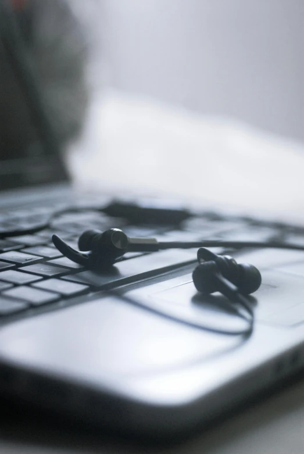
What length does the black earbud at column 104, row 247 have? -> 4.5 cm
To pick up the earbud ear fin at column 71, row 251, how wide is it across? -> 0.5 cm
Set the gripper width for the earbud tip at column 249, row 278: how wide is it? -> 1.2 cm
